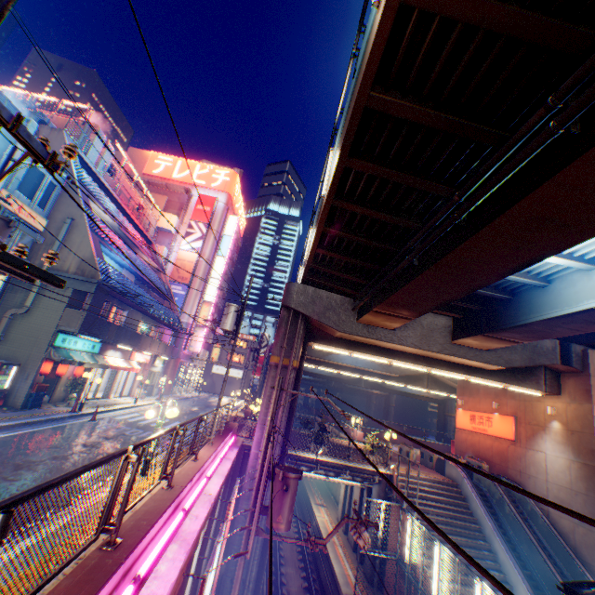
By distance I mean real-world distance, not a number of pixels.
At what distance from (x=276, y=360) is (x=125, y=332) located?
12.3m

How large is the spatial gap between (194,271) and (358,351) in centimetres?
2899

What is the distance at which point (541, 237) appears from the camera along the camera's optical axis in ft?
21.7

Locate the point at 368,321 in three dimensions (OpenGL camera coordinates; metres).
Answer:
(3.84, -1.28, -16.05)

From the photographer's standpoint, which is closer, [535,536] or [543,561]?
[543,561]

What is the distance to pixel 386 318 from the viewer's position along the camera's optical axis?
1491cm

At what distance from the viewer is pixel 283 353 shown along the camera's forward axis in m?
15.8

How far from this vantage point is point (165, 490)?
6.42 metres

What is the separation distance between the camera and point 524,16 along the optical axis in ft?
13.9

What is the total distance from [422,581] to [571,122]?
58.8 ft

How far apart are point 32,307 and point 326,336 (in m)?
16.4

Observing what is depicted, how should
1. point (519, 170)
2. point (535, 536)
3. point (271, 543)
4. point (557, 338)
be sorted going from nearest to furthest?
point (271, 543) → point (519, 170) → point (535, 536) → point (557, 338)

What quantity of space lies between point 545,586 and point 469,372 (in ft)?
32.4

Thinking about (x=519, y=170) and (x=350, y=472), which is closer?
(x=519, y=170)

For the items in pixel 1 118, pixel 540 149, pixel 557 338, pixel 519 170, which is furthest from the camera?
pixel 557 338

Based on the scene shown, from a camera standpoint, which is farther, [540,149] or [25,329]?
[25,329]

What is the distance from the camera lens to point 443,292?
1049cm

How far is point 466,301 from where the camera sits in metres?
14.5

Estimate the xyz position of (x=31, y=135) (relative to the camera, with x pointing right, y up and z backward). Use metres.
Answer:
(-2.13, 1.30, -2.38)

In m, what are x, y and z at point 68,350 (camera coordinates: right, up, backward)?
(-13.26, -3.04, -17.22)

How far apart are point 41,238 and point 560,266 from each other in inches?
916

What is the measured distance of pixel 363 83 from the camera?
5.68 meters

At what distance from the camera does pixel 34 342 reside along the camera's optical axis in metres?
16.0
